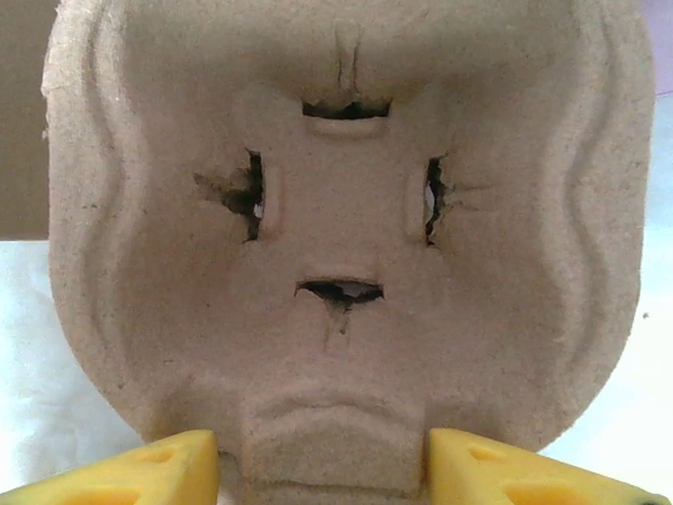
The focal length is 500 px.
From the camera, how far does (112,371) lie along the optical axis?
0.089 metres

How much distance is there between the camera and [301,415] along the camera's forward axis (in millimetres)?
86

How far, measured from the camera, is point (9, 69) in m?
0.126

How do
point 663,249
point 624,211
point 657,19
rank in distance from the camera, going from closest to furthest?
point 624,211 < point 657,19 < point 663,249

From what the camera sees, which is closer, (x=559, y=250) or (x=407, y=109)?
(x=559, y=250)

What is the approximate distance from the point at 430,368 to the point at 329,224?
45 mm

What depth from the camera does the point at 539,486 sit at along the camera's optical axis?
71 millimetres

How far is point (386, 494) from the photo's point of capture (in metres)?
0.086

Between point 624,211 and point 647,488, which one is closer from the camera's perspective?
point 624,211

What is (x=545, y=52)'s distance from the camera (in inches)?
3.50

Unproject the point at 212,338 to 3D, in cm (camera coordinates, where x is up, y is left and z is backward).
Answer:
(-1.8, 2.6, -10.3)

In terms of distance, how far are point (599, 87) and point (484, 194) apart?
0.096 feet

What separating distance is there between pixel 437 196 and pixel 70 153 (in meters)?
0.081

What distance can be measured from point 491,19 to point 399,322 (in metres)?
0.063

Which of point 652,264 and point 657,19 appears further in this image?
point 652,264

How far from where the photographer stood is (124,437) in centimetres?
17.3

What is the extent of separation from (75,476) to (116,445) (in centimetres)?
11.8

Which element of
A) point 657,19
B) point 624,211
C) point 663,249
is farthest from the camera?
point 663,249

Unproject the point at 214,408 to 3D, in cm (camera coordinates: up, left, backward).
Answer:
(-3.0, 2.3, -9.2)

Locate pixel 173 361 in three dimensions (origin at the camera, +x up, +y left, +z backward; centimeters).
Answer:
(-2.1, 3.2, -9.5)

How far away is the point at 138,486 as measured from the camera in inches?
2.67

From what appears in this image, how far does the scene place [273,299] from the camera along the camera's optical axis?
0.116 metres

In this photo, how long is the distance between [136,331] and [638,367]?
15.2 centimetres
